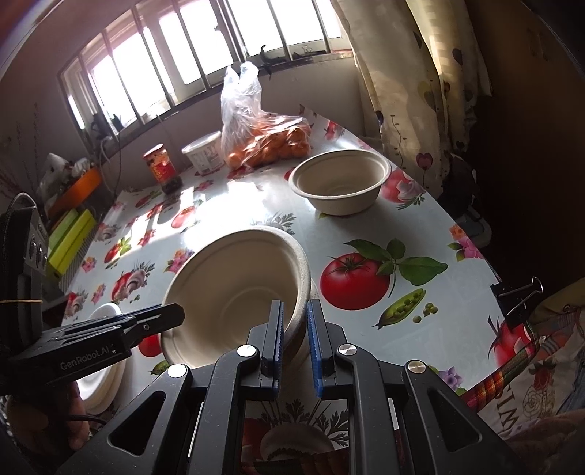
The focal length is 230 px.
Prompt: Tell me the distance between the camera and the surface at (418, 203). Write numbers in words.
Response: twenty-five centimetres

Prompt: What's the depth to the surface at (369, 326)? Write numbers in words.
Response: eighteen centimetres

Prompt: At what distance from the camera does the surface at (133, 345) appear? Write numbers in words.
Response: ten centimetres

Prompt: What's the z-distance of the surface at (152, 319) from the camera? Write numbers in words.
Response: thirteen centimetres

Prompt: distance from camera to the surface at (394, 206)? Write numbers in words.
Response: twenty-seven centimetres

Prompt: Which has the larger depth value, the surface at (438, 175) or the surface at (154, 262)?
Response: the surface at (438, 175)

